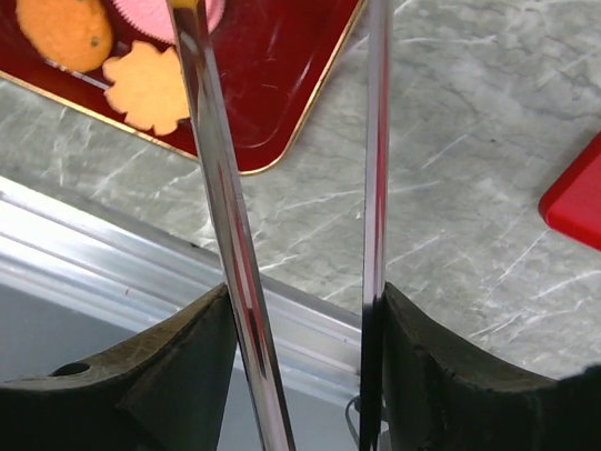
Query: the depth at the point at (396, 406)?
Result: Around 10.1 centimeters.
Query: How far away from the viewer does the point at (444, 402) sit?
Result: 6.1 centimeters from the camera.
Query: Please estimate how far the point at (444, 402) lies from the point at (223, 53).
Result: Looks like 19.8 centimeters.
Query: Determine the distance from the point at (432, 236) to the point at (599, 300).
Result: I get 14.2 centimeters.
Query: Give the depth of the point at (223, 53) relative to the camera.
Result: Around 21.6 centimeters.
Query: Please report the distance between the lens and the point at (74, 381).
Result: 6.6 centimeters.
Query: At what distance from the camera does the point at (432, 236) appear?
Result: I'd estimate 27.6 centimeters.
